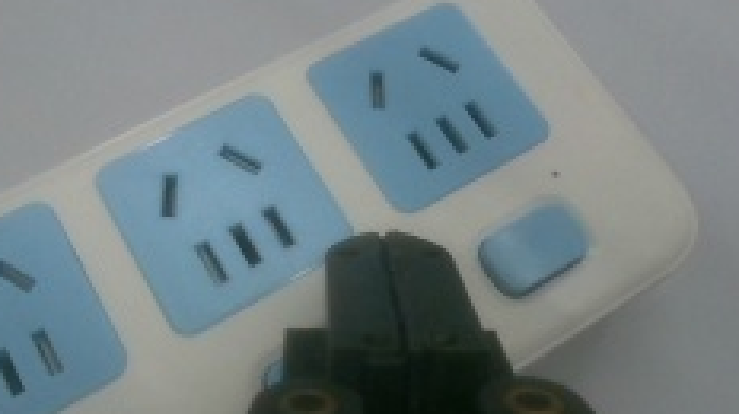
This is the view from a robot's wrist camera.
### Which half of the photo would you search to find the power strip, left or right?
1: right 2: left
2

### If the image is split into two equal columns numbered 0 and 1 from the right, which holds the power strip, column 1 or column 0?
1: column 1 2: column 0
1

